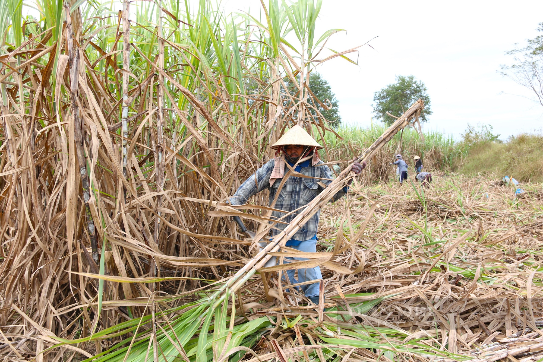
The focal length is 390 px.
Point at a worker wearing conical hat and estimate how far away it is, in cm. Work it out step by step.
Location: (294, 195)
Edge pixels: (288, 130), (306, 296)
Span in the image = sqrt((306 - 288)^2 + (296 - 130)^2) = 167 px
Real span ≈ 152.7 cm
Depth = focal length * real span / span in the image = 390 * 152.7 / 167 = 356.6 cm
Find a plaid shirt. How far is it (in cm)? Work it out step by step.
Location: (288, 194)
Edge pixels: (237, 190), (344, 193)
Span in the image = sqrt((344 - 237)^2 + (193 - 190)^2) = 107 px
Real span ≈ 101.4 cm
Depth = focal length * real span / span in the image = 390 * 101.4 / 107 = 369.6 cm
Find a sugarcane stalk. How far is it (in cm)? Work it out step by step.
Location: (313, 206)
Edge pixels: (216, 301), (423, 102)
Span in the image = sqrt((423 - 216)^2 + (301 - 102)^2) = 287 px
Real span ≈ 206.0 cm
Depth = focal length * real span / span in the image = 390 * 206.0 / 287 = 279.9 cm
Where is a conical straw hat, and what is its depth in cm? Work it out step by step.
Location: (296, 138)
Edge pixels: (273, 143), (321, 145)
Span in the image = sqrt((321 - 273)^2 + (145 - 143)^2) = 48 px
Real span ≈ 41.7 cm
Depth = focal length * real span / span in the image = 390 * 41.7 / 48 = 338.8 cm
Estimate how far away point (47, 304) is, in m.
2.681
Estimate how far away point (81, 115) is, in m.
2.304
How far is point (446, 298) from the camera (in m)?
3.194
